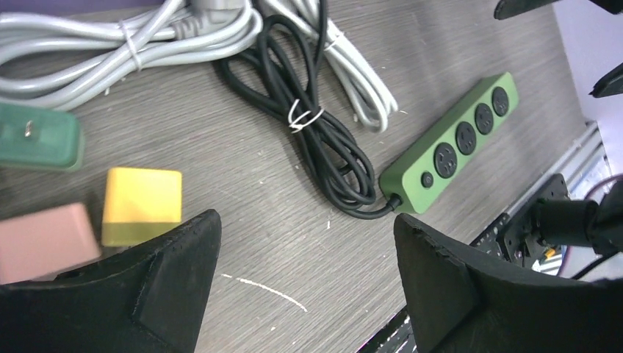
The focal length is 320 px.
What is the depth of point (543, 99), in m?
0.50
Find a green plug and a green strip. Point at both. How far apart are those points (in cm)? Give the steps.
Green plug: at (37, 135), depth ~ 14.5 cm
Green strip: at (451, 151), depth ~ 32.3 cm
Gap in the image plane ~ 26.9 cm
Depth gap = 32.3 - 14.5 = 17.8 cm
Distance = sqrt(gap in the image plane**2 + depth gap**2) = sqrt(26.9**2 + 17.8**2) = 32.3 cm
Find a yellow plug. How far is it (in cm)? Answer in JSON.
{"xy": [142, 205], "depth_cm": 18.2}
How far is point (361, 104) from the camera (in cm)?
29.1
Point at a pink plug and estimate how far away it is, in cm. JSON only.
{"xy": [45, 238], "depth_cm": 15.9}
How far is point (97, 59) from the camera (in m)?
0.18
